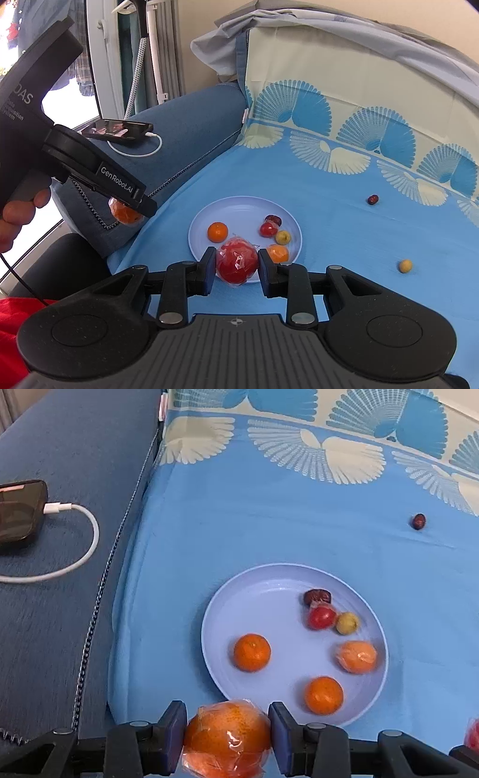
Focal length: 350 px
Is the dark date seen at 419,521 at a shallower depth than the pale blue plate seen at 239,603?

no

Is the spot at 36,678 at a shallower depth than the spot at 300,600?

yes

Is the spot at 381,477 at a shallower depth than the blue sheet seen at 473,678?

no

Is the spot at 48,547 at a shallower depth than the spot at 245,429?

yes

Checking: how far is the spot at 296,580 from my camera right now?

about 40.2 centimetres

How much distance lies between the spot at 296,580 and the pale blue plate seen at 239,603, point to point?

about 7.5 centimetres

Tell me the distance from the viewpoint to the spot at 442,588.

about 43.9 centimetres

